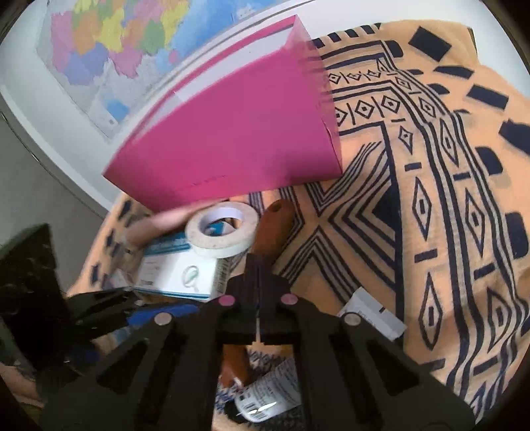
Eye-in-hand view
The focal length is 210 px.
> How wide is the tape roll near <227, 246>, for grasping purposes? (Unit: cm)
5.6 cm
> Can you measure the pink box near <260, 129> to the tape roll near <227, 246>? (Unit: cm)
8.3 cm
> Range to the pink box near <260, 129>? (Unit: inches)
5.0 in
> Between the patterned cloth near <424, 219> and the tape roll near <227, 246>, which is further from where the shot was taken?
The tape roll
